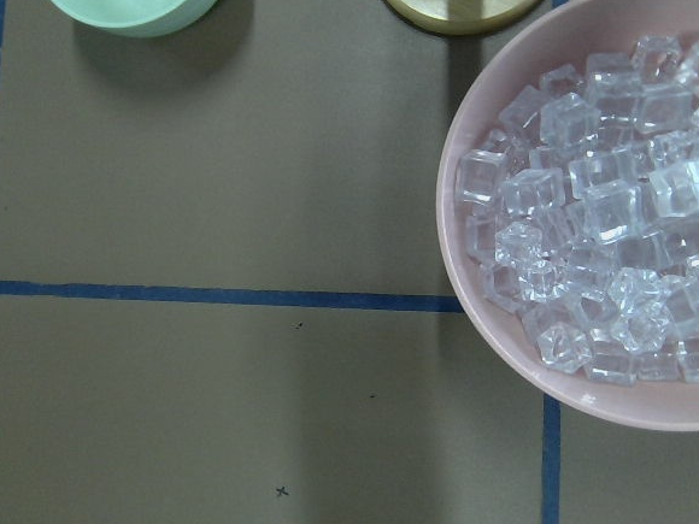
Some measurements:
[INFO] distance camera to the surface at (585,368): 0.280m.
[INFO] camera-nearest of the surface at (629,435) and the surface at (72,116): The surface at (629,435).
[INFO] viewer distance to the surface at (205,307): 0.379m.
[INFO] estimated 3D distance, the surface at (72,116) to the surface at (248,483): 0.287m.
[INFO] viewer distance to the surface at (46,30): 0.413m.
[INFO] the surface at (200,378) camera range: 0.377m.
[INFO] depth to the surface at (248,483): 0.366m.
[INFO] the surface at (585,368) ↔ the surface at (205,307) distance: 0.239m.
